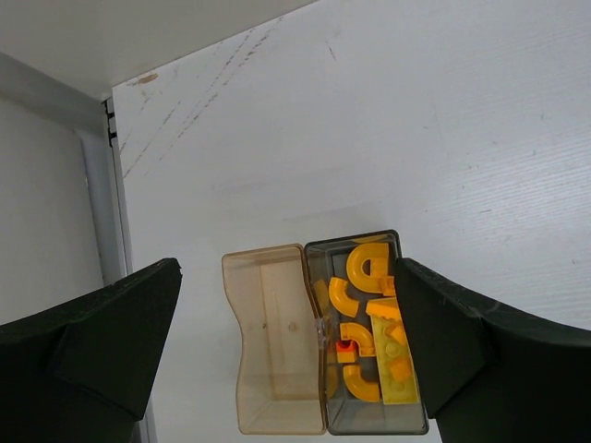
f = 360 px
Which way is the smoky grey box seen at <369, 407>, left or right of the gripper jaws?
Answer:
right
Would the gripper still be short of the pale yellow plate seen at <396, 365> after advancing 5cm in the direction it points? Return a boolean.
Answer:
False
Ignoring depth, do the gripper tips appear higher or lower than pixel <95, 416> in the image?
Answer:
Higher
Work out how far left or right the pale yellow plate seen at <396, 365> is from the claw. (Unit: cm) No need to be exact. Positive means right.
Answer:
9
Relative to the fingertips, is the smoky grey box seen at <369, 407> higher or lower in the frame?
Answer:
Lower
